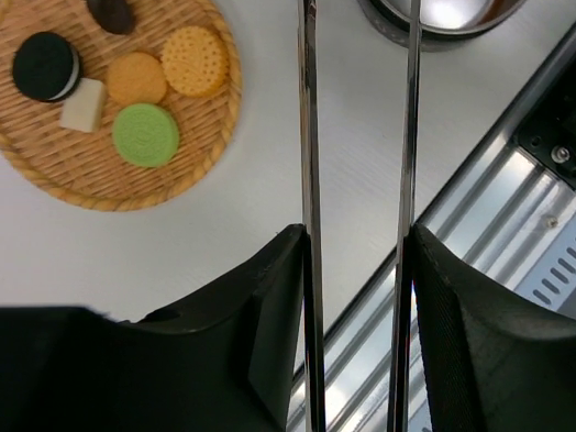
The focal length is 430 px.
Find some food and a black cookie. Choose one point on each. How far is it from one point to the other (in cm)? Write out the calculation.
Food: pixel (195, 55), depth: about 28.6 cm
Black cookie: pixel (45, 63), depth: about 27.9 cm
Gap in the image plane: about 9.7 cm
Depth gap = 28.6 - 27.9 = 0.7 cm
Total distance = sqrt(gap in the image plane^2 + depth gap^2) = sqrt(9.7^2 + 0.7^2) = 9.7 cm
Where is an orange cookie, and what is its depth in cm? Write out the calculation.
Position in the image: (135, 79)
Edge pixels: (106, 80), (164, 76)
Apparent size = sqrt((164 - 106)^2 + (80 - 76)^2) = 58 px
Actual size: about 4.1 cm
Distance from the camera = focal length * actual size / apparent size = 430 * 4.1 / 58 = 30.4 cm
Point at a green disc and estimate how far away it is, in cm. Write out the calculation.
Position in the image: (145, 130)
Edge pixels: (112, 135), (178, 135)
Apparent size = 178 - 112 = 66 px
Actual size: about 4.6 cm
Distance from the camera = focal length * actual size / apparent size = 430 * 4.6 / 66 = 30.0 cm
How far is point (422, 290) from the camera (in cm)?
12.0
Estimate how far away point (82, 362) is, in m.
0.038
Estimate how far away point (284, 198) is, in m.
0.325
